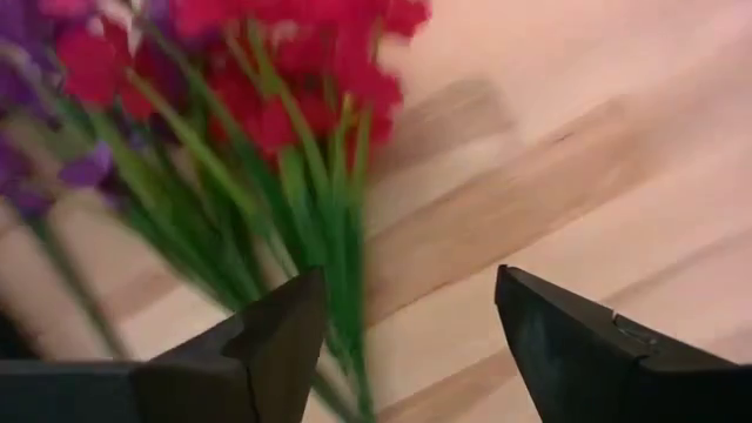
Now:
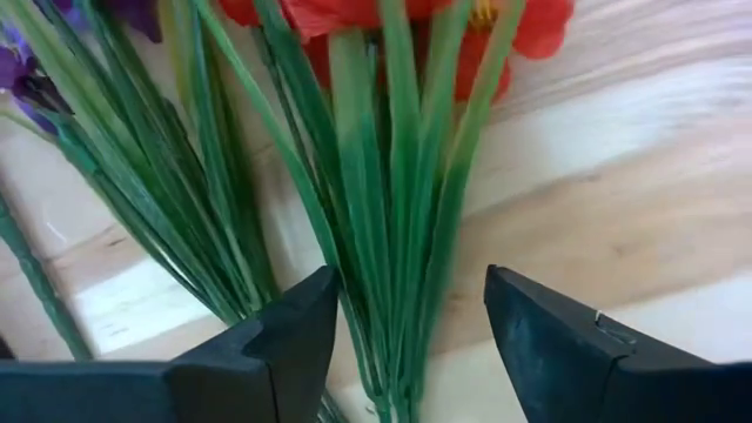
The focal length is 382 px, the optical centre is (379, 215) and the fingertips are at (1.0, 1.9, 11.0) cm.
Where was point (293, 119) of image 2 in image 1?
[258, 195]
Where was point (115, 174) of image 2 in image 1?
[165, 232]
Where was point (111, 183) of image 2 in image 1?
[160, 239]
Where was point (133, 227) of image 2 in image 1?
[175, 264]
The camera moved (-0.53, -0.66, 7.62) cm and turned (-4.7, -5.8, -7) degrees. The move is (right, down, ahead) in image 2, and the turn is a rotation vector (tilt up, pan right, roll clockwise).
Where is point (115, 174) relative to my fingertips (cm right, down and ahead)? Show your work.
Match in image 1: (165, 232)
Lens distortion: small
With the camera's turn undone = (165, 232) rotated by (4.7, 5.8, 7) degrees = (214, 178)
Parallax in x = 214 - 115 = 99 px
Pixels from centre = 214 - 379 = -165 px
Depth = (focal length · move right - pixels from centre · move ahead) / parallax = (382 · (-0.53) - (-165) · 7.62) / 99 = (-202.46 - (-1257.3)) / 99 = 1054.84 / 99 = 10.7 cm
Right of the camera = (x - centre x) · depth / focal length = (115 - 379) · 10.7 / 382 = -7.4 cm
Down from the camera = (y - centre y) · depth / focal length = (174 - 215) · 10.7 / 382 = -1.1 cm
From the fingertips = (right, down, depth) - fingertips = (-7.4, -1.1, 10.7) - (1.0, 1.9, 11.0) = (-8.4, -3.0, -0.3) cm
Between the fingers? no
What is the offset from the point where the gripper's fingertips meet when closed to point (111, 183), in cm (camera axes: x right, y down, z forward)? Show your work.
Match in image 1: (160, 239)
Lens distortion: small
With the camera's turn undone = (160, 239) rotated by (4.7, 5.8, 7) degrees = (209, 184)
Parallax in x = 209 - 111 = 98 px
Pixels from centre = 209 - 379 = -170 px
Depth = (focal length · move right - pixels from centre · move ahead) / parallax = (382 · (-0.53) - (-170) · 7.62) / 98 = (-202.46 - (-1295.4)) / 98 = 1092.94 / 98 = 11.2 cm
Right of the camera = (x - centre x) · depth / focal length = (111 - 379) · 11.2 / 382 = -7.9 cm
Down from the camera = (y - centre y) · depth / focal length = (183 - 215) · 11.2 / 382 = -0.9 cm
From the fingertips = (right, down, depth) - fingertips = (-7.9, -0.9, 11.2) - (1.0, 1.9, 11.0) = (-8.9, -2.8, 0.2) cm
Between the fingers? no
